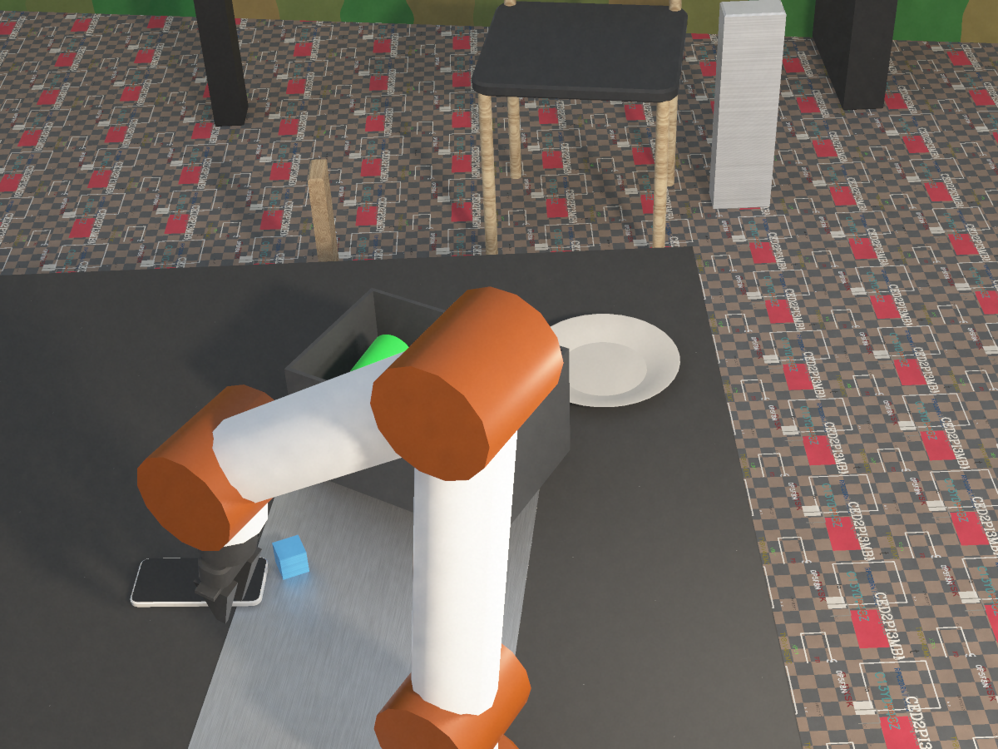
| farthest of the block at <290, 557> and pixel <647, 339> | pixel <647, 339> |
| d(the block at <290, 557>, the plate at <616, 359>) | 59 centimetres |
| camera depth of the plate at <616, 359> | 216 centimetres |
